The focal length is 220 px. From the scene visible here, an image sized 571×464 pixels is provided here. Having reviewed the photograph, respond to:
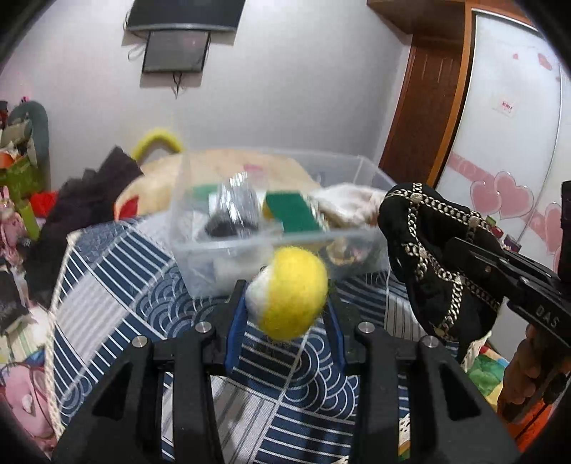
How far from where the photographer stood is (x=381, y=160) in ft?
7.109

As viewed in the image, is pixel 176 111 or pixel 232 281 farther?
pixel 176 111

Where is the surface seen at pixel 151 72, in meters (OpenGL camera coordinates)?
(-0.814, 0.955, -0.876)

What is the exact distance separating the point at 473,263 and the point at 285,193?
17.3cm

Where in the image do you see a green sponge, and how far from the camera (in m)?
(291, 212), 0.188 m

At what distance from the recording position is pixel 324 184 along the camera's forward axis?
1.071ft

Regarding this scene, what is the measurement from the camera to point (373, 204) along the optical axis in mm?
198

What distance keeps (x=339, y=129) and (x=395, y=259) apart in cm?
197.8

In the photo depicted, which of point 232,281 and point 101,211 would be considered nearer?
point 232,281

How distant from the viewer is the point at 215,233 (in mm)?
168

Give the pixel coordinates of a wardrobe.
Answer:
[507,125]

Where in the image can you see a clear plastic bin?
[221, 250]

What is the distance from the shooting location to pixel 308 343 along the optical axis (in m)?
0.167

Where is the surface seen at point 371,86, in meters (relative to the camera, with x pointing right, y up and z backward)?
(0.820, 1.384, -1.660)

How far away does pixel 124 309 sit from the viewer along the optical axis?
0.482 ft

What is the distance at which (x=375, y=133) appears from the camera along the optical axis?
2040mm

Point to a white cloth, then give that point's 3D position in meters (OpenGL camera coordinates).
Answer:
(348, 203), at (0.063, 0.027, -0.215)

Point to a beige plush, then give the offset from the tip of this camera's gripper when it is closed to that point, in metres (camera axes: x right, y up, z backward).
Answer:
(150,186), offset (-0.362, 0.154, -0.368)

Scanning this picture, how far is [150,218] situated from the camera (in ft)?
0.772

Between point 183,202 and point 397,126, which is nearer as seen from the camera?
point 183,202

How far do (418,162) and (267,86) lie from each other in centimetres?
150.8

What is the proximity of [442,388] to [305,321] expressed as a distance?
0.224ft
